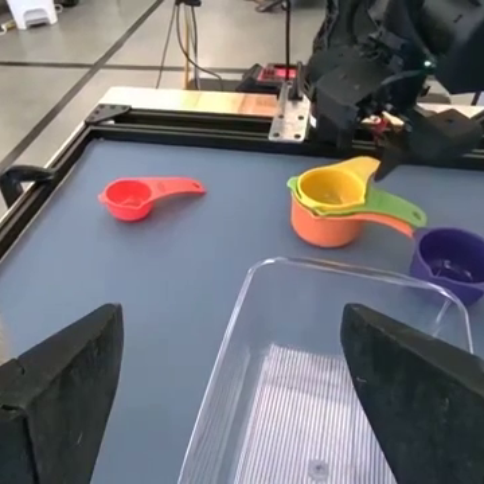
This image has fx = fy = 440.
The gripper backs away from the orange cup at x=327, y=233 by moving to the left.
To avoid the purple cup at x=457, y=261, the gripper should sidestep left.
